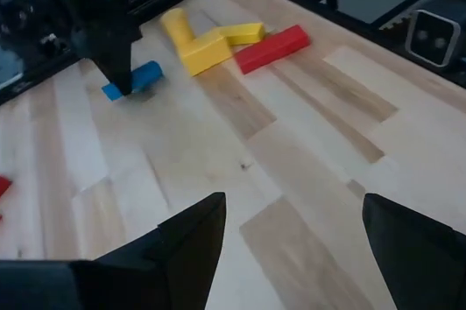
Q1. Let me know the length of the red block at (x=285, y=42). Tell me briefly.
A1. The length of the red block at (x=285, y=42) is about 8.7 centimeters.

